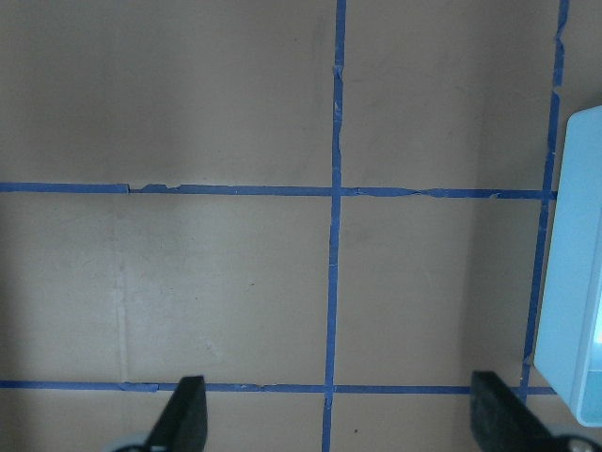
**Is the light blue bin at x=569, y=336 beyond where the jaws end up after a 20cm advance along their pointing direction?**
Yes

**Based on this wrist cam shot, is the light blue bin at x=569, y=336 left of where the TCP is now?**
No

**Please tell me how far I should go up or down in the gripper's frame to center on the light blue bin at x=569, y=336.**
Down 8.8cm

